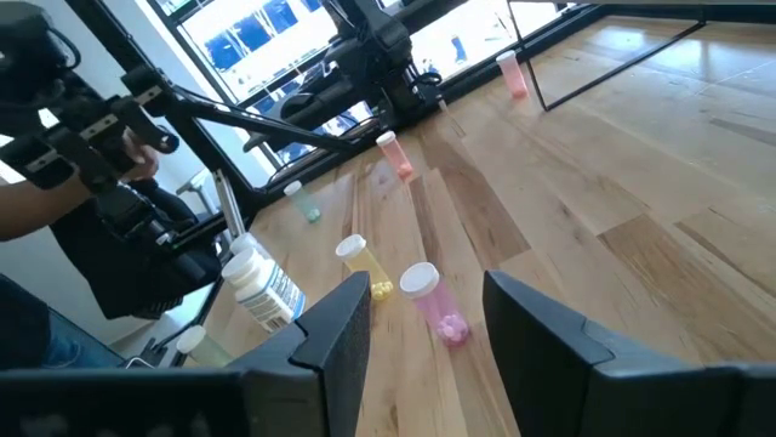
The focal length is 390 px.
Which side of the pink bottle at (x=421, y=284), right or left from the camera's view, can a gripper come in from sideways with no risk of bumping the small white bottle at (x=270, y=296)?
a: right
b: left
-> a: right
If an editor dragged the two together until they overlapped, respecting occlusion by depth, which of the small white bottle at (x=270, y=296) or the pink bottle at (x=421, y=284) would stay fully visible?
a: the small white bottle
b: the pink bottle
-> b: the pink bottle
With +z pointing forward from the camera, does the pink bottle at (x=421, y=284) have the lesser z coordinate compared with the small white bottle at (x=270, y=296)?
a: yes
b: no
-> a: yes
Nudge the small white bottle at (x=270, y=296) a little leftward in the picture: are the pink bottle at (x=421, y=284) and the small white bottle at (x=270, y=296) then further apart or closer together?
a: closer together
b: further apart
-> b: further apart
